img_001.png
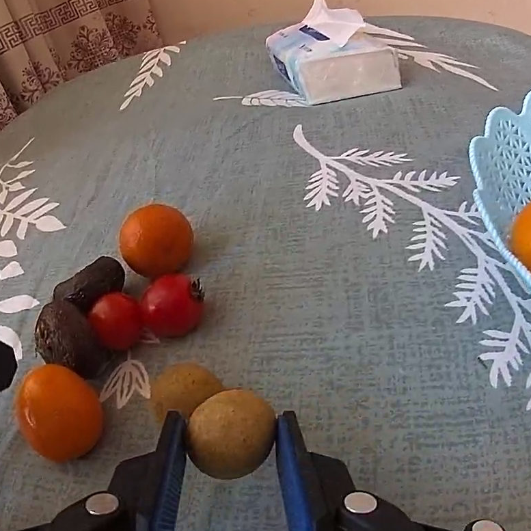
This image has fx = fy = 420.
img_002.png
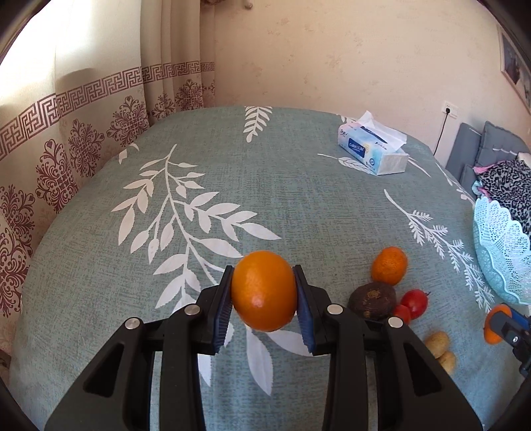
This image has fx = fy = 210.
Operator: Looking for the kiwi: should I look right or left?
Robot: right
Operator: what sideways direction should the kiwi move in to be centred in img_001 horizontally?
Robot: right
